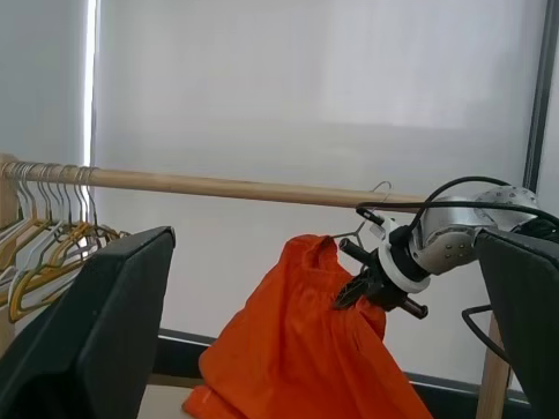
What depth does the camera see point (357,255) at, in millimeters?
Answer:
Looks like 552 mm.
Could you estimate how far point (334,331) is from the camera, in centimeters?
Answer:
The depth is 58.7 cm.
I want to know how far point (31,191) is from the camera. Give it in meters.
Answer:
Approximately 0.750 m.
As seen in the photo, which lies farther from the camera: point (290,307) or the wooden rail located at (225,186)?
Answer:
The wooden rail located at (225,186) is farther.
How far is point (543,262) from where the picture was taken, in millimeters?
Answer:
80 mm from the camera.
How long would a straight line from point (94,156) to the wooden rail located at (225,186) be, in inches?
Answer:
roughly 24.7 in
